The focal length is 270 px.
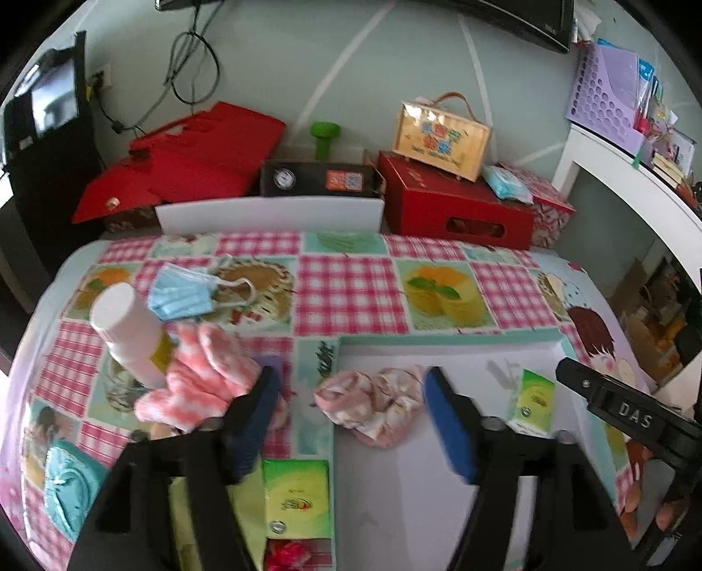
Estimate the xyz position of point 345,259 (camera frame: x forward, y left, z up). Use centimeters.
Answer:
(35.2, 0.5, 5.6)

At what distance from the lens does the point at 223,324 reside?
0.272 metres

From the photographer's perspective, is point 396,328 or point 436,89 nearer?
point 396,328

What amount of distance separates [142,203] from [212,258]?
0.246 metres

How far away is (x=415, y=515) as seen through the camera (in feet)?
0.524

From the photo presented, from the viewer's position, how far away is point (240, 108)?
1.557 feet

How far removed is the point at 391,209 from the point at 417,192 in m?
0.084

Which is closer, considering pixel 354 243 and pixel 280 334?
pixel 280 334

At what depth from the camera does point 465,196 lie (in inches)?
18.36

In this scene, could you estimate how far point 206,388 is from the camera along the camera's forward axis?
0.570 feet

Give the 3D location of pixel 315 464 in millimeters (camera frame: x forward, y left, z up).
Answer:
(170, 25, -118)

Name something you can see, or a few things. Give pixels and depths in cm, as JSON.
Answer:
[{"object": "cloth", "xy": [373, 402], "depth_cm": 20.3}]

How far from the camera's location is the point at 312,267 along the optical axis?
0.337m

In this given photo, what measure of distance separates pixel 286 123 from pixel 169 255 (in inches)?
17.70

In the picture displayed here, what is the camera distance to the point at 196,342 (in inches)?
7.25

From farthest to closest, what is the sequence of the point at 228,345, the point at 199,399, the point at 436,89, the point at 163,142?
the point at 436,89 > the point at 163,142 > the point at 228,345 > the point at 199,399

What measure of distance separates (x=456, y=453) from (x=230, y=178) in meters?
0.444

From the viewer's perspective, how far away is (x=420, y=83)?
1.576ft
